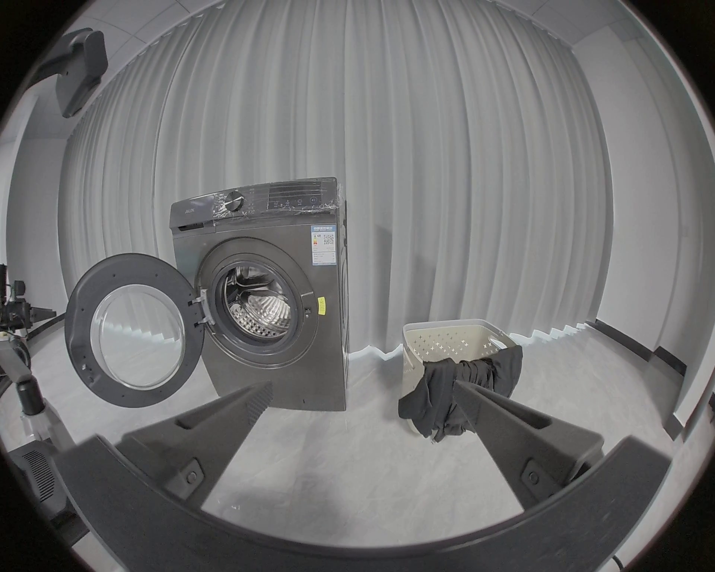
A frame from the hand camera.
Is it point column 285, row 258 or point column 511, row 266 that's closer to the camera? Tell me briefly.

Point column 285, row 258, I think.

Length of the straight line joining point column 246, row 209 and point column 391, row 216? Round it. Tell me briefly.

roughly 63 centimetres

Compare the depth of point column 391, row 216 and point column 312, row 349; which is closer to the camera? Tell me briefly.

Point column 312, row 349, I think.

What depth would a depth sensor at the camera report for point column 457, row 229? Round it. Tell me briefly.

It's roughly 94 centimetres from the lens.

distance camera point column 500, row 149
Round it. Tell me briefly.

Roughly 77 centimetres.

Need depth of point column 246, row 209 from the camera. Round it. Tell me briefly.

Its depth is about 48 centimetres.

